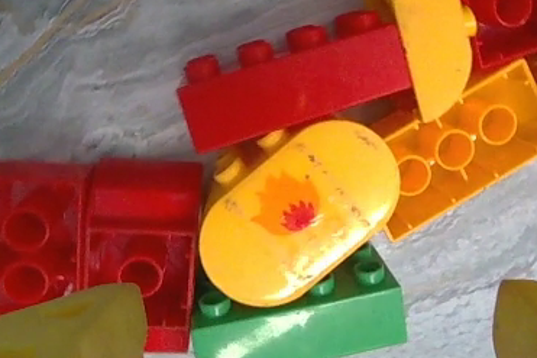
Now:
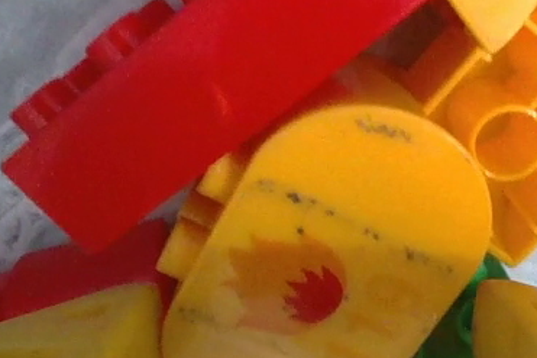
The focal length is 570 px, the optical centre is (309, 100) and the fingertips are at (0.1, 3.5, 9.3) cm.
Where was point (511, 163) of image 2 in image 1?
[408, 186]
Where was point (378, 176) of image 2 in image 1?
[354, 161]
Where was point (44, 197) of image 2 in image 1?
[190, 114]
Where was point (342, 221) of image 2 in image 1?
[329, 178]
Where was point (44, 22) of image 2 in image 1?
[184, 27]
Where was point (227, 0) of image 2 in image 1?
[320, 56]
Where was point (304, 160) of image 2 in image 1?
[324, 141]
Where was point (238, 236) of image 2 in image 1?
[275, 169]
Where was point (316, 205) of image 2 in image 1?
[320, 166]
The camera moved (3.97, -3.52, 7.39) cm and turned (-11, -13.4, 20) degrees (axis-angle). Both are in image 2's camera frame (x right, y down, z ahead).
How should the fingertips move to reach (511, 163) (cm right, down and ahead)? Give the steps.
Same point in image 1: (408, 186)
Lens distortion: small
Corrected for the turn = (408, 186) rotated by (11, 13.4, -20) degrees = (557, 14)
Shift in y = 14 - 163 = -149 px
Pixels from centre = 14 - 100 = -86 px
Depth = (focal length * move down - pixels from centre * move ahead) / shift = (570 * (-3.52) - (-86) * 7.39) / (-149) = (-2006.4 - (-635.54)) / (-149) = -1370.86 / (-149) = 9.2 cm
Right of the camera = (x - centre x) * depth / focal length = (511 - 309) * 9.2 / 570 = 3.3 cm
Down from the camera = (y - centre y) * depth / focal length = (163 - 100) * 9.2 / 570 = 1.0 cm
From the fingertips = (right, down, depth) - fingertips = (3.3, 1.0, 9.2) - (0.1, 3.5, 9.3) = (3.2, -2.5, -0.1) cm
Would the fingertips close on that exact spot? no
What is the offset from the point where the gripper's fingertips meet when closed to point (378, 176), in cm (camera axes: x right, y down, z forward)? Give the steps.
Same point in image 1: (354, 161)
Lens distortion: small
Corrected for the turn = (354, 161) rotated by (11, 13.4, -20) degrees = (491, 9)
Shift in y = 9 - 176 = -167 px
Pixels from centre = 9 - 100 = -91 px
Depth = (focal length * move down - pixels from centre * move ahead) / shift = (570 * (-3.52) - (-91) * 7.39) / (-167) = (-2006.4 - (-672.49)) / (-167) = -1333.91 / (-167) = 8.0 cm
Right of the camera = (x - centre x) * depth / focal length = (378 - 309) * 8.0 / 570 = 1.0 cm
Down from the camera = (y - centre y) * depth / focal length = (176 - 100) * 8.0 / 570 = 1.1 cm
From the fingertips = (right, down, depth) - fingertips = (1.0, 1.1, 8.0) - (0.1, 3.5, 9.3) = (0.9, -2.4, -1.3) cm
Would the fingertips close on that exact spot? no
